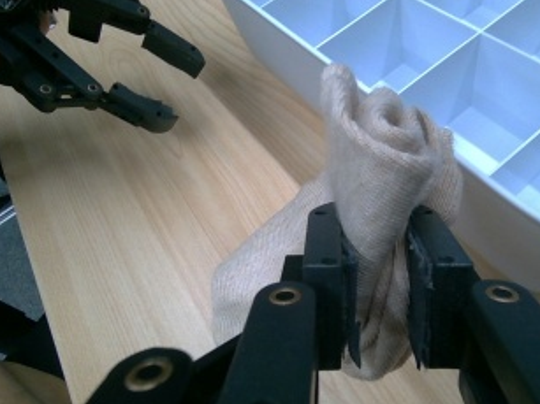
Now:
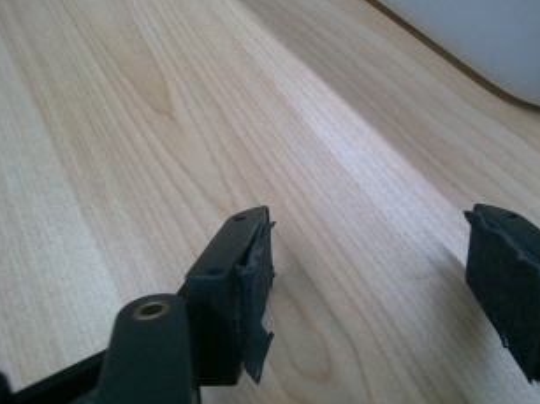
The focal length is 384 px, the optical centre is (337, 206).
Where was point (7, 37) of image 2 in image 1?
[166, 248]
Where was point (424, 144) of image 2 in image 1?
hidden
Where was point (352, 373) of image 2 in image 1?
out of view
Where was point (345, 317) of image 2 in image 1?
out of view
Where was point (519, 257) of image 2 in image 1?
on the gripper
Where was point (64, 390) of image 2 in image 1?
on the gripper
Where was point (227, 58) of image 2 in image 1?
hidden
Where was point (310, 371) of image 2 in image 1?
out of view
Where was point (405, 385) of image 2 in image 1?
out of view
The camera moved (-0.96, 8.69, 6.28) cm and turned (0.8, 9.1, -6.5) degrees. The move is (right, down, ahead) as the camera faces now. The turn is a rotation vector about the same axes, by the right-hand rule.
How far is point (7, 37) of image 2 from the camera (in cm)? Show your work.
Same point in image 1: (166, 248)
Lens distortion: small
With the camera's turn undone = (166, 248) rotated by (-0.8, -9.1, 6.5) degrees = (82, 232)
Shift in y = 232 - 37 = 195 px
Pixels from centre = 232 - 206 = 26 px
Depth = (focal length · move down - pixels from centre · move ahead) / shift = (384 · 8.69 - 26 · 6.28) / 195 = (3336.96 - 163.28) / 195 = 3173.68 / 195 = 16.3 cm
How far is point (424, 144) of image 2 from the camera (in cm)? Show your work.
Same point in image 1: hidden, so can't triangulate
Depth ≈ 13.0 cm
